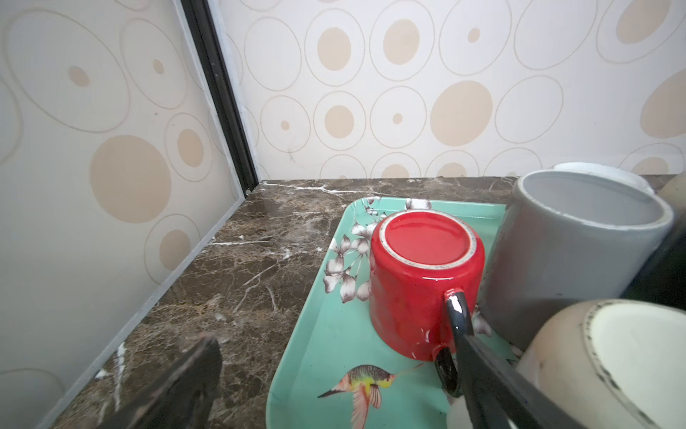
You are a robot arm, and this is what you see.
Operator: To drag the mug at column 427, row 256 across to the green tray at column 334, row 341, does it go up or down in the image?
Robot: down
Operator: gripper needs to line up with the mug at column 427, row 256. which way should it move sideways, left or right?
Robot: right
